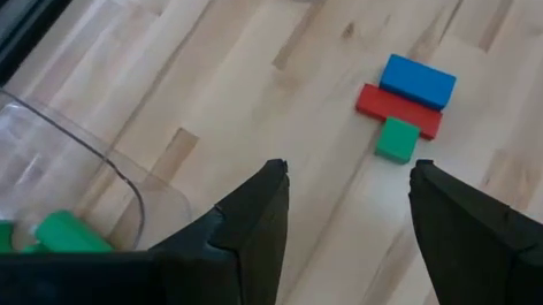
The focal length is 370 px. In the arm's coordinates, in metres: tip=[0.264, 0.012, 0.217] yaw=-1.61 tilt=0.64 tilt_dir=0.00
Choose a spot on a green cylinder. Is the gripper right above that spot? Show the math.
Green cylinder: at (63, 234)
Spot straight below the gripper: (337, 206)
Error right in the picture ≈ -0.222 m
Error up in the picture ≈ -0.023 m
Picture right, in the arm's axes = (cos(yaw), sin(yaw)) = (cos(-1.61), sin(-1.61)) = (-0.039, -0.999)
Picture up, in the arm's axes = (-sin(yaw), cos(yaw)) = (0.999, -0.039)
Move = error right × picture right + error up × picture up = -0.222 × (-0.039, -0.999) + (-0.023) × (0.999, -0.039) = (-0.014, 0.223) m
New position = tip + move = (0.264, 0.012) + (-0.014, 0.223) = (0.250, 0.235) m
Length of the move = √((-0.014)² + 0.223²) = 0.223 m
Lined up (within 0.02 m)? 0.223 ≥ 0.02, so no
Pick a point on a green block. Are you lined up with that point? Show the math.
Green block: at (398, 137)
Spot straight below the gripper: (337, 206)
Error right in the picture ≈ 0.052 m
Error up in the picture ≈ 0.053 m
Picture right, in the arm's axes = (cos(yaw), sin(yaw)) = (cos(-1.61), sin(-1.61)) = (-0.039, -0.999)
Picture up, in the arm's axes = (-sin(yaw), cos(yaw)) = (0.999, -0.039)
Move = error right × picture right + error up × picture up = 0.052 × (-0.039, -0.999) + 0.053 × (0.999, -0.039) = (0.051, -0.054) m
New position = tip + move = (0.264, 0.012) + (0.051, -0.054) = (0.315, -0.042) m
Length of the move = √(0.051² + (-0.054)²) = 0.074 m
Lined up (within 0.02 m)? 0.074 ≥ 0.02, so no
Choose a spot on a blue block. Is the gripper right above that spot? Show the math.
Blue block: at (417, 82)
Spot straight below the gripper: (337, 206)
Error right in the picture ≈ 0.070 m
Error up in the picture ≈ 0.101 m
Picture right, in the arm's axes = (cos(yaw), sin(yaw)) = (cos(-1.61), sin(-1.61)) = (-0.039, -0.999)
Picture up, in the arm's axes = (-sin(yaw), cos(yaw)) = (0.999, -0.039)
Move = error right × picture right + error up × picture up = 0.070 × (-0.039, -0.999) + 0.101 × (0.999, -0.039) = (0.098, -0.074) m
New position = tip + move = (0.264, 0.012) + (0.098, -0.074) = (0.362, -0.062) m
Length of the move = √(0.098² + (-0.074)²) = 0.123 m
Lined up (within 0.02 m)? 0.123 ≥ 0.02, so no
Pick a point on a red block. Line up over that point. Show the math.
Red block: at (380, 105)
Spot straight below the gripper: (337, 206)
Error right in the picture ≈ 0.040 m
Error up in the picture ≈ 0.085 m
Picture right, in the arm's axes = (cos(yaw), sin(yaw)) = (cos(-1.61), sin(-1.61)) = (-0.039, -0.999)
Picture up, in the arm's axes = (-sin(yaw), cos(yaw)) = (0.999, -0.039)
Move = error right × picture right + error up × picture up = 0.040 × (-0.039, -0.999) + 0.085 × (0.999, -0.039) = (0.083, -0.043) m
New position = tip + move = (0.264, 0.012) + (0.083, -0.043) = (0.347, -0.031) m
Length of the move = √(0.083² + (-0.043)²) = 0.093 m
Lined up before the move (within 0.02 m)? 0.093 ≥ 0.02, so no
